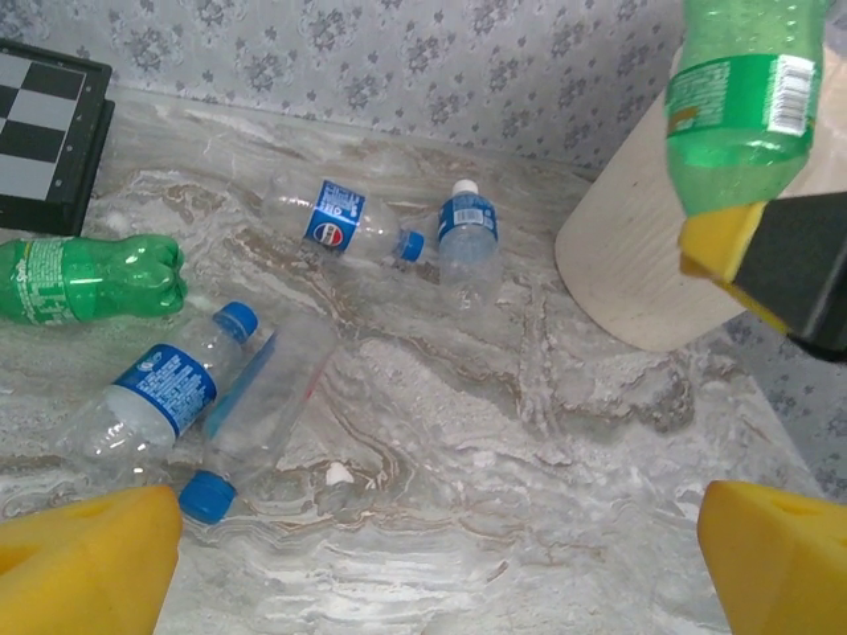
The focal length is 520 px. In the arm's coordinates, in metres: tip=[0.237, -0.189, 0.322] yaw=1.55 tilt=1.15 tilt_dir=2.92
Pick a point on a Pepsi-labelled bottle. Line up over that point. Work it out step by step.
Pepsi-labelled bottle: at (338, 218)
Where the gripper would land: below the image
Error right in the image ≈ 0.009 m
Error up in the image ≈ 0.338 m
Image right, in the arm's axes = (cos(yaw), sin(yaw)) = (cos(1.55), sin(1.55)) = (0.021, 1.000)
Image up, in the arm's axes = (-sin(yaw), cos(yaw)) = (-1.000, 0.021)
Move = error right · image right + error up · image up = 0.009 · (0.021, 1.000) + 0.338 · (-1.000, 0.021) = (-0.338, 0.016) m
Target = tip + move = (0.237, -0.189) + (-0.338, 0.016) = (-0.101, -0.173) m
Distance to move = √((-0.338)² + 0.016²) = 0.338 m
Lined up before moving (within 0.02 m)? 0.338 ≥ 0.02, so no
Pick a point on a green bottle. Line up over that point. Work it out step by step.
Green bottle: at (86, 278)
Where the gripper would land: below the image
Error right in the image ≈ -0.150 m
Error up in the image ≈ 0.202 m
Image right, in the arm's axes = (cos(yaw), sin(yaw)) = (cos(1.55), sin(1.55)) = (0.021, 1.000)
Image up, in the arm's axes = (-sin(yaw), cos(yaw)) = (-1.000, 0.021)
Move = error right · image right + error up · image up = -0.150 · (0.021, 1.000) + 0.202 · (-1.000, 0.021) = (-0.205, -0.146) m
Target = tip + move = (0.237, -0.189) + (-0.205, -0.146) = (0.032, -0.335) m
Distance to move = √((-0.205)² + (-0.146)²) = 0.252 m
Lined up before moving (within 0.02 m)? 0.252 ≥ 0.02, so no
